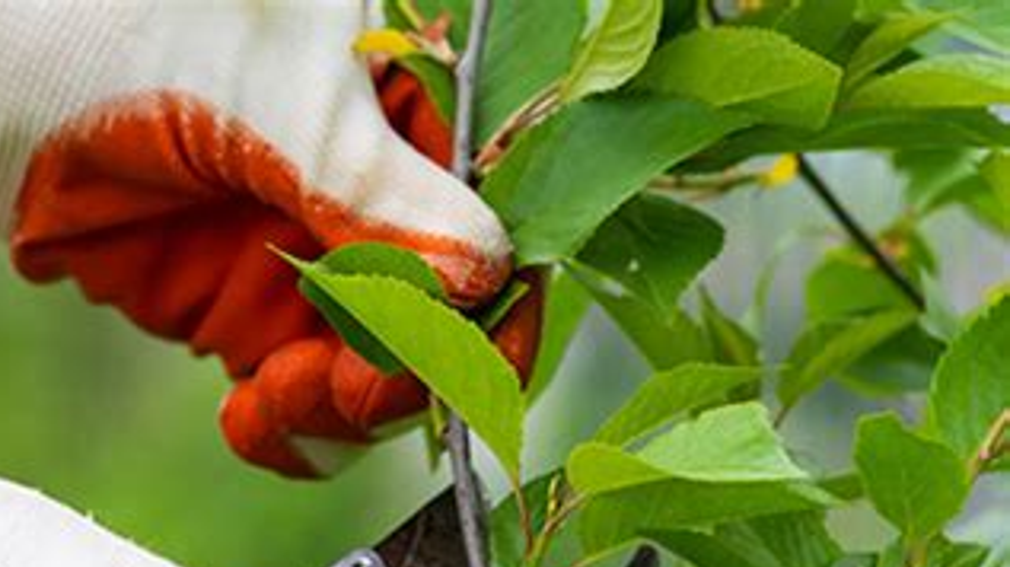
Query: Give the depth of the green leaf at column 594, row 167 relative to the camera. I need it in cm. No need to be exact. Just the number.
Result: 95
